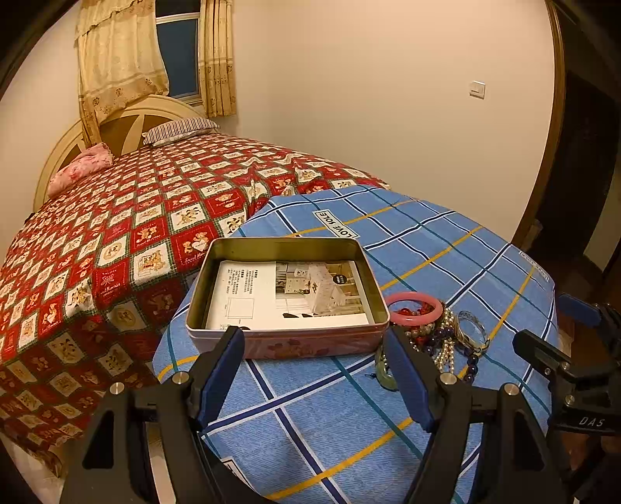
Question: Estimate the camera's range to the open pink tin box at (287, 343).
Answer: Roughly 212 mm.

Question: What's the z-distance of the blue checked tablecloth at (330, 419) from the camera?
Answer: Roughly 179 mm.

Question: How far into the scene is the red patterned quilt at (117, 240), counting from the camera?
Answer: Roughly 393 mm.

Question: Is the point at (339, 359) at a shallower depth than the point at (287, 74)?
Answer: Yes.

